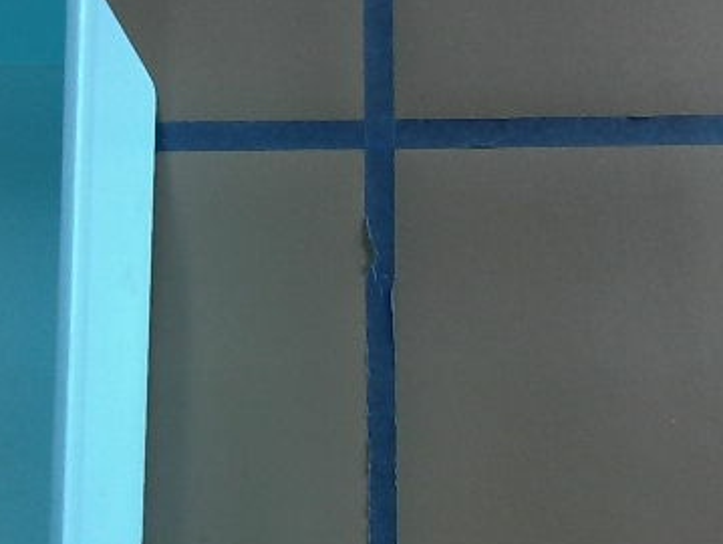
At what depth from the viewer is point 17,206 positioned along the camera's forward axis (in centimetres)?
33.0

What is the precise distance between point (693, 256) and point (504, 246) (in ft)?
0.22

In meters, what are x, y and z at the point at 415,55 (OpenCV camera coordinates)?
(0.019, -0.075, 0.330)

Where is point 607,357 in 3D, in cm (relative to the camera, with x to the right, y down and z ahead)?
(8.6, 3.0, 32.1)

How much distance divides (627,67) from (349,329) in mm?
133

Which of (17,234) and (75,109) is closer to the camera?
(75,109)

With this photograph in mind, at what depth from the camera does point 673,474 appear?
1.044ft

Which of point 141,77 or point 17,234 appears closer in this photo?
point 141,77

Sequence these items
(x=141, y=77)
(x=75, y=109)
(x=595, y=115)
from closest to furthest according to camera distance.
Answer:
(x=75, y=109) < (x=141, y=77) < (x=595, y=115)

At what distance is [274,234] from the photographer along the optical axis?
32.8cm

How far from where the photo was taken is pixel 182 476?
0.32m

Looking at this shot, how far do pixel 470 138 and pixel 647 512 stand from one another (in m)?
0.14

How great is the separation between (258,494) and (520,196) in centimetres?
13.9

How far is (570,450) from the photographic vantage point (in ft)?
1.05

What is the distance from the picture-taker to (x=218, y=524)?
1.057 ft

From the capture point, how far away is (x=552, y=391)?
321mm

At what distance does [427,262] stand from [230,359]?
0.252 feet

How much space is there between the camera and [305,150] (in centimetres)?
33.0

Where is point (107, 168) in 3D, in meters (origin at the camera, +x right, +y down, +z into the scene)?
(-0.068, -0.028, 0.258)

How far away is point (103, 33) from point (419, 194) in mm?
123

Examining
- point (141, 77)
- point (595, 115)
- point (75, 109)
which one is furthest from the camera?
point (595, 115)

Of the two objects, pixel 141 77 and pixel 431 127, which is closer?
pixel 141 77

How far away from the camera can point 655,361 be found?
32.1 cm
